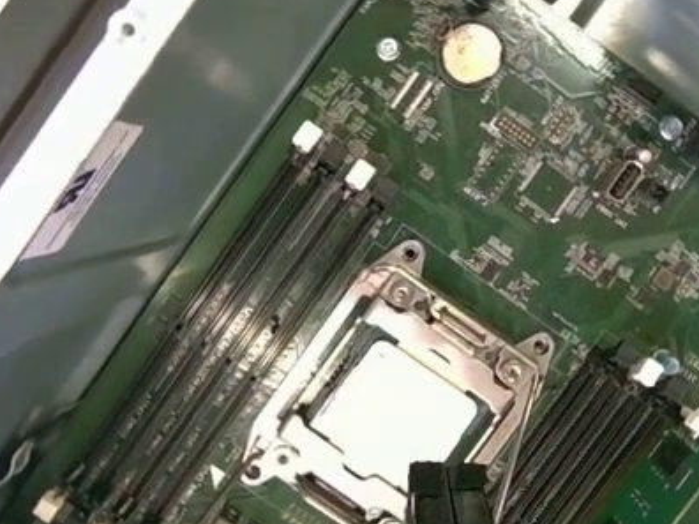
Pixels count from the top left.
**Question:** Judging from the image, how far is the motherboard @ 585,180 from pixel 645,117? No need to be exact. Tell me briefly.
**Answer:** Somewhere around 3 cm.

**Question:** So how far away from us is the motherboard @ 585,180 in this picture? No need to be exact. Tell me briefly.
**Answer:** About 23 cm from the camera.

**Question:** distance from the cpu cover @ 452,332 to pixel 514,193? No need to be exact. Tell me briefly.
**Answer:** Estimated: 5 cm.

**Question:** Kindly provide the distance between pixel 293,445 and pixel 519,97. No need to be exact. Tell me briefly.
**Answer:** Approximately 14 cm.

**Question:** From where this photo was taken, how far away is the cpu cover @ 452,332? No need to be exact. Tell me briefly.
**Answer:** I'd say 24 cm.

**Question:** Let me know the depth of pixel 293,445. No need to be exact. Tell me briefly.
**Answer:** It's about 24 cm away.

